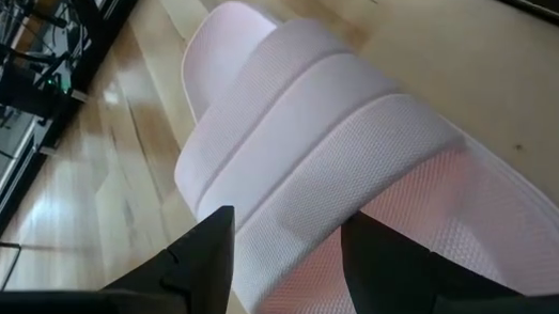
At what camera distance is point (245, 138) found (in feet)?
0.466

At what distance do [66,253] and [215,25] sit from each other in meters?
0.308

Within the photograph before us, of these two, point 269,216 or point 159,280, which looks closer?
point 159,280

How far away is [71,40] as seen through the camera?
47.2 cm

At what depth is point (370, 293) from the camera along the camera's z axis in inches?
3.18

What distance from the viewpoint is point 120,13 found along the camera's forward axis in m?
0.452

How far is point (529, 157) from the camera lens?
12.3 centimetres

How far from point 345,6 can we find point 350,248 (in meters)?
0.156

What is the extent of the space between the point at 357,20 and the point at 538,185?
11.9 centimetres

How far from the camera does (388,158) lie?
101mm

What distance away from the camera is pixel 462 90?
0.145 metres

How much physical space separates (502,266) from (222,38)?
0.193 meters

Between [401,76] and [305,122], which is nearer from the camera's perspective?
[305,122]

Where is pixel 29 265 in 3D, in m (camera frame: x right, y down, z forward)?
(-0.338, 0.147, 0.442)

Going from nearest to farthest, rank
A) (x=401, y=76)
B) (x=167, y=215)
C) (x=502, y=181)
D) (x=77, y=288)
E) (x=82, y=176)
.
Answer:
(x=502, y=181) → (x=401, y=76) → (x=167, y=215) → (x=77, y=288) → (x=82, y=176)

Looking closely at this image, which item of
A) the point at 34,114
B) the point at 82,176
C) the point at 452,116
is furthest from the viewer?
the point at 34,114

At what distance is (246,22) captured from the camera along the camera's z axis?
21.2cm

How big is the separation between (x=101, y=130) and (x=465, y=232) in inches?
15.82

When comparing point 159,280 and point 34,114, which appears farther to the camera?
point 34,114

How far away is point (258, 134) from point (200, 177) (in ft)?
0.115

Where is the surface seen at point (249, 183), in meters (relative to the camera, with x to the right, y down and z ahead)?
(-0.012, 0.010, 0.131)

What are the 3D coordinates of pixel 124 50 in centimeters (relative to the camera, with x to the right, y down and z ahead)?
(-19.7, -13.5, 43.1)

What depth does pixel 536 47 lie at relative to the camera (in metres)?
0.132
